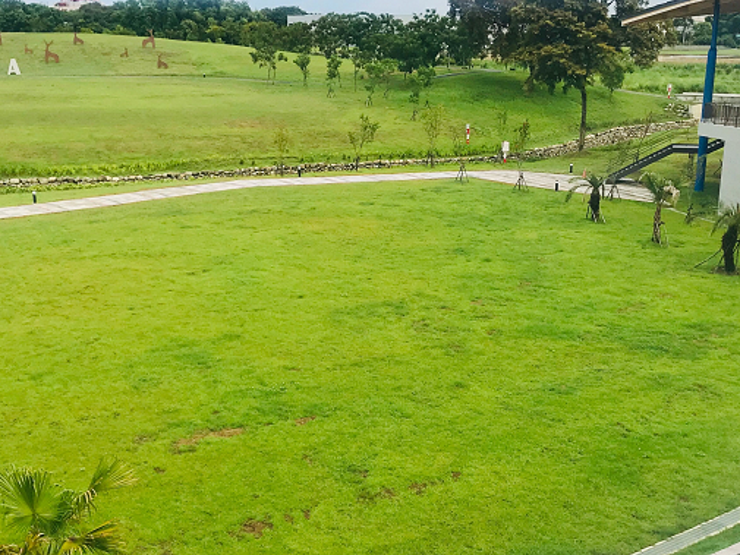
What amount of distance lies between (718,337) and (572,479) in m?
7.99

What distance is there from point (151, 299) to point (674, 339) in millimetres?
11801

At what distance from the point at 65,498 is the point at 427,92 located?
61262 millimetres

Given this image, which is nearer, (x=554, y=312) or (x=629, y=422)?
(x=629, y=422)

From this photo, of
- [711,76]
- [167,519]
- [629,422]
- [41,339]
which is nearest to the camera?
[167,519]

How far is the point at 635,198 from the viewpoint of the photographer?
126 feet

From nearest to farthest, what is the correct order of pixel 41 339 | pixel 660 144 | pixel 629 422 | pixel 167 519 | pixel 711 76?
pixel 167 519
pixel 629 422
pixel 41 339
pixel 711 76
pixel 660 144

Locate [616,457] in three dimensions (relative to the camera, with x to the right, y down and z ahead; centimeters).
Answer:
(366, 268, 1406)

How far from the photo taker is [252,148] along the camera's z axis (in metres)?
52.3

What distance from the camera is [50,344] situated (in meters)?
19.3

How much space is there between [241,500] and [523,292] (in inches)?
479

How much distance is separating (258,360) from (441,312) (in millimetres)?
5031

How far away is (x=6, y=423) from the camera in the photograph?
15273 millimetres

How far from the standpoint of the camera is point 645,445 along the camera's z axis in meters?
14.5

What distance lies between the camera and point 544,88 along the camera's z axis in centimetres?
7141

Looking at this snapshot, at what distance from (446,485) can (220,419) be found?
4.16 meters

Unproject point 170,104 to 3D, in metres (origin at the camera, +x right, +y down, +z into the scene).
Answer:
(-12.37, -10.69, 60.62)

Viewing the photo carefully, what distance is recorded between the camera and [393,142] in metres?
54.5

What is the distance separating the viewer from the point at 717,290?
77.6 feet

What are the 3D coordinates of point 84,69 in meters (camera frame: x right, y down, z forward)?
(-22.66, -16.44, 77.73)

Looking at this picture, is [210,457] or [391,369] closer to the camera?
[210,457]

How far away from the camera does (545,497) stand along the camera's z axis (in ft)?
42.2

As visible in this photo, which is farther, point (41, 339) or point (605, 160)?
point (605, 160)
